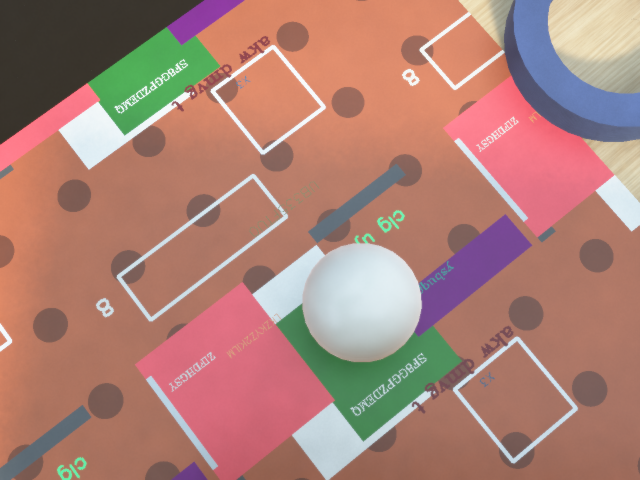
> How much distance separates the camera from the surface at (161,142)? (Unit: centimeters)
Approximately 46.7 centimetres.
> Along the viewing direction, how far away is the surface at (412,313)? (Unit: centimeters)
It's 40.3 centimetres away.
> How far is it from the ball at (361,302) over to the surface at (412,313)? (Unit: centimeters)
About 2.7 centimetres.
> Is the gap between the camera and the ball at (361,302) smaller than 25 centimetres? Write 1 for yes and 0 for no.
0
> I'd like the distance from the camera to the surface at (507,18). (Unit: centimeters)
Roughly 47.8 centimetres.
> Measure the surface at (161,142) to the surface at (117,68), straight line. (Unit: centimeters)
My estimate is 4.9 centimetres.
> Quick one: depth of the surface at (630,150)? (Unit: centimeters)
The depth is 46.8 centimetres.
